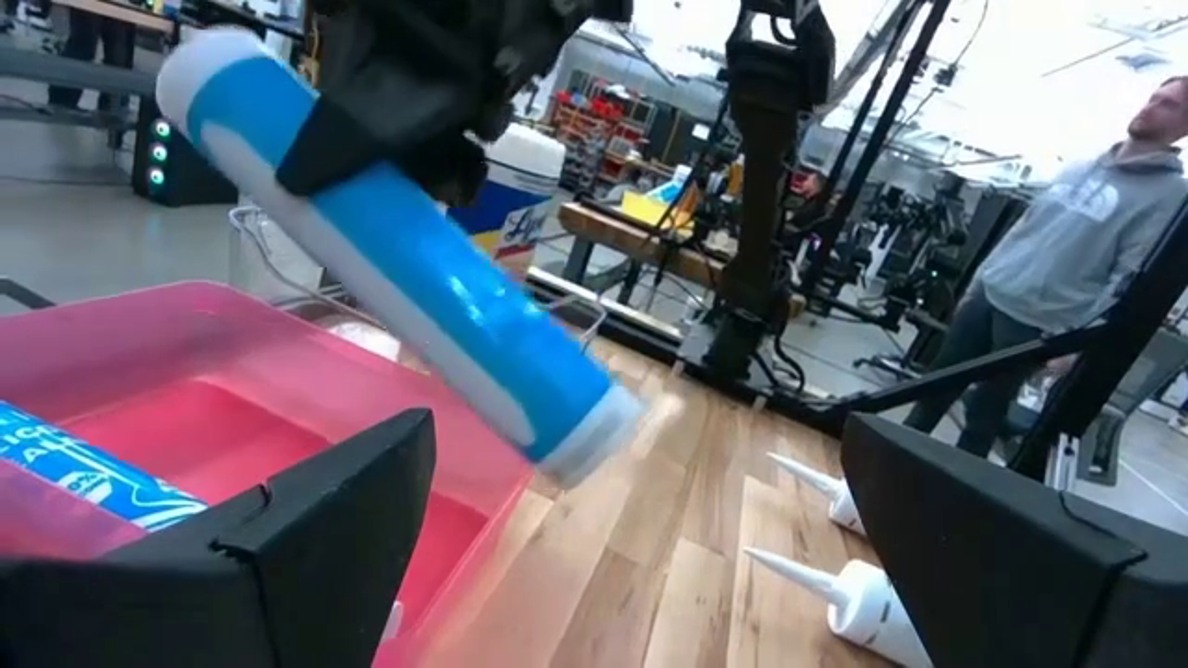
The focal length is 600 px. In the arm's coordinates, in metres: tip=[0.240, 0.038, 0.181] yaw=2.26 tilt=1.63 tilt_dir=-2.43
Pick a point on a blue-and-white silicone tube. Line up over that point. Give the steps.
Blue-and-white silicone tube: at (437, 279)
Going straight down, the gripper lands: below the image
Gap right in the image ≈ -0.069 m
Gap up in the image ≈ 0.115 m
Image right, in the arm's axes = (cos(yaw), sin(yaw)) = (cos(2.26), sin(2.26)) = (-0.636, 0.772)
Image up, in the arm's axes = (-sin(yaw), cos(yaw)) = (-0.772, -0.636)
Move = gap right · image right + gap up · image up = -0.069 · (-0.636, 0.772) + 0.115 · (-0.772, -0.636) = (-0.045, -0.126) m
New position = tip + move = (0.240, 0.038) + (-0.045, -0.126) = (0.195, -0.088) m
Distance to move = √((-0.045)² + (-0.126)²) = 0.134 m
Already lined up (within 0.02 m)? 0.134 ≥ 0.02, so no
